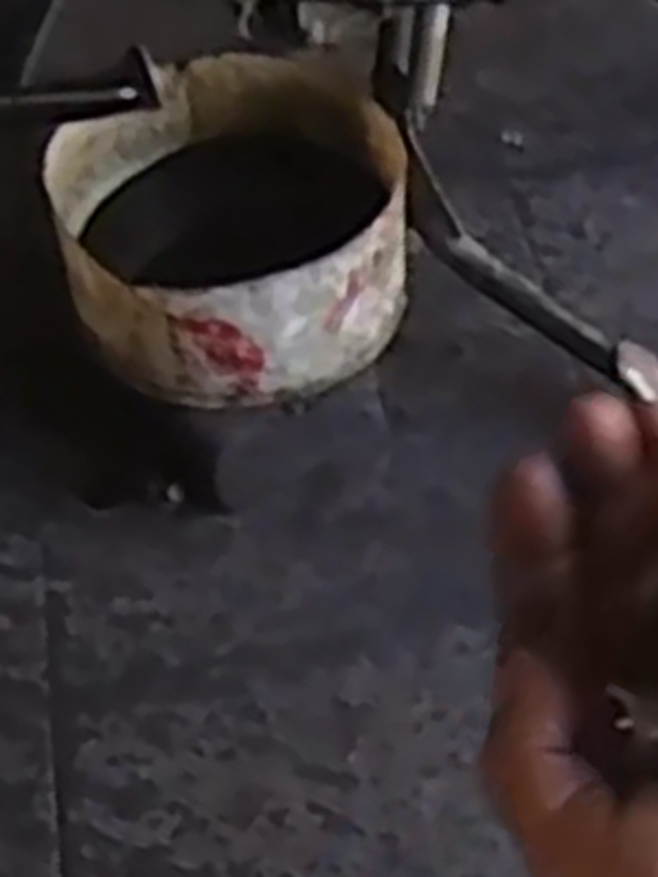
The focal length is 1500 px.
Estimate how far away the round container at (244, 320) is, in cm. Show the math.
Opposite edges: (55, 230), (407, 230)
Actual size ≈ 18.5 cm
Size in the image = 407 − 55 = 352 px
Depth = focal length × actual size ÷ size in the image = 1500 × 18.5 ÷ 352 = 78.8 cm
